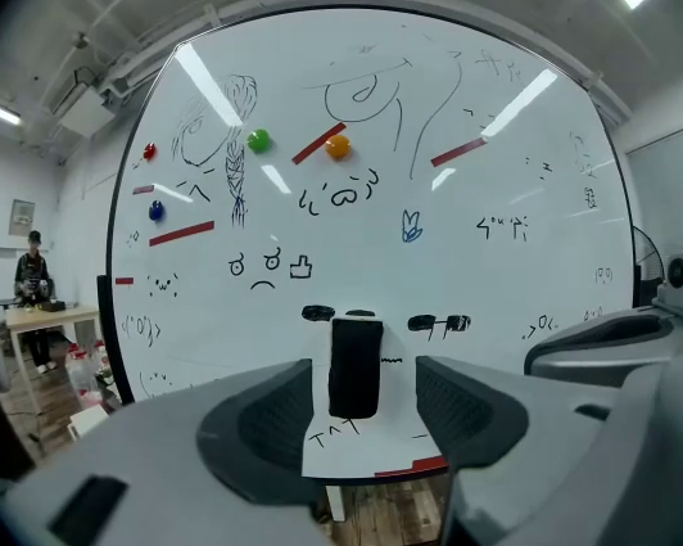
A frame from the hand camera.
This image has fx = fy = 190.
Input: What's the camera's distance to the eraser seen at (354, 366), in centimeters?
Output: About 18.2 centimeters.
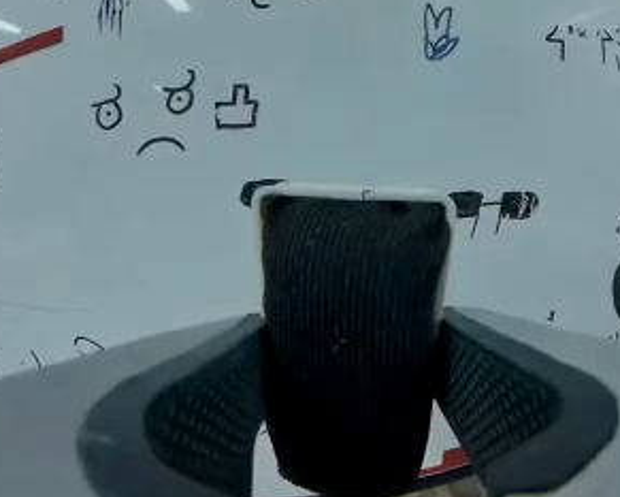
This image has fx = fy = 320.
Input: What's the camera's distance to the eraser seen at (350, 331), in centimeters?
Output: About 10.0 centimeters.
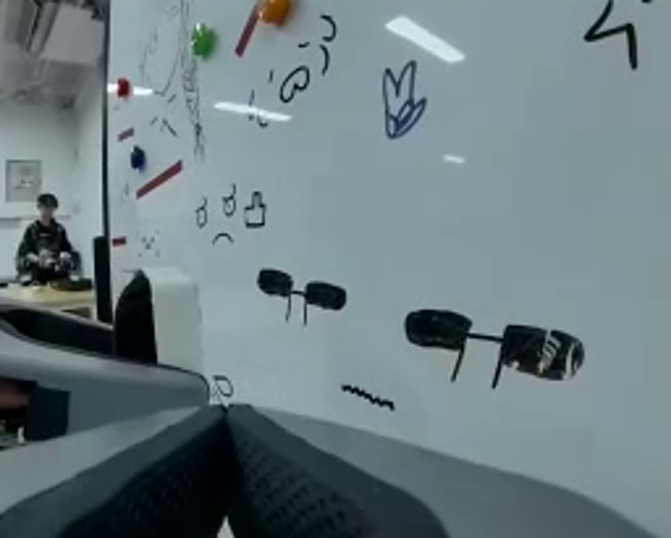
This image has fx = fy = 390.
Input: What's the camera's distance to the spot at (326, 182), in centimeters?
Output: About 23.2 centimeters.
